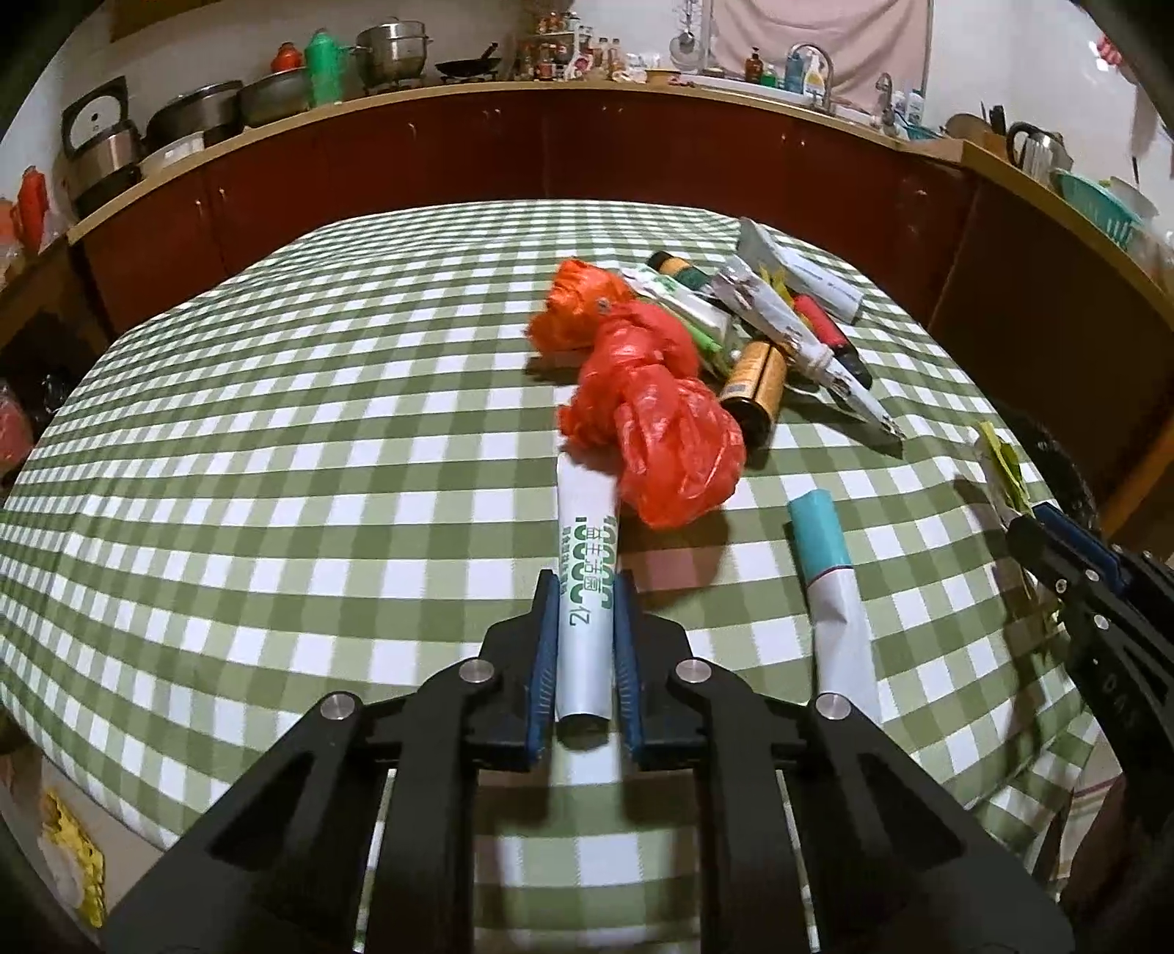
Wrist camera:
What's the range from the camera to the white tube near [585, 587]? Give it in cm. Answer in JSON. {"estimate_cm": 11.2}
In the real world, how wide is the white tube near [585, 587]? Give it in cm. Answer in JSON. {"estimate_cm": 1.3}
